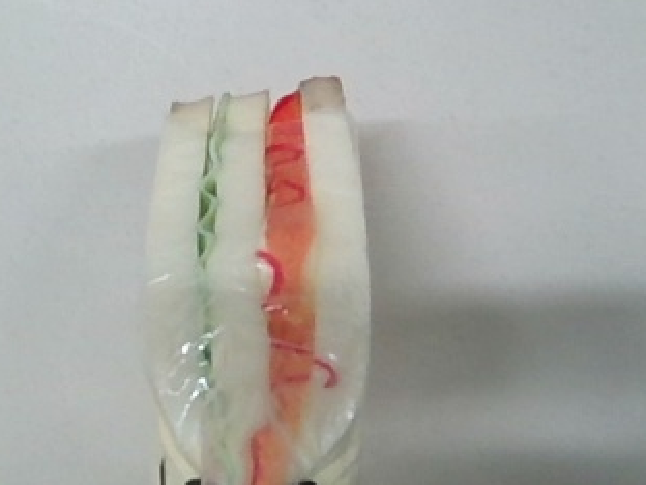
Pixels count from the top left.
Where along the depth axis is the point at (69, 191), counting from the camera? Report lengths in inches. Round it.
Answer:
~10 in.
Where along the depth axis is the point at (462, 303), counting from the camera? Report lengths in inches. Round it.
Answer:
~10 in.
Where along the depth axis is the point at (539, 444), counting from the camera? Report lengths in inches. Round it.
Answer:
~11 in.
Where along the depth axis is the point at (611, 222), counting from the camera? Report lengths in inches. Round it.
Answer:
~10 in.
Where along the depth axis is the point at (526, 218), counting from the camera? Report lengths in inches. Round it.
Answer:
~10 in.
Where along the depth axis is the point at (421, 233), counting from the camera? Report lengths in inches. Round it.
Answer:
~10 in.
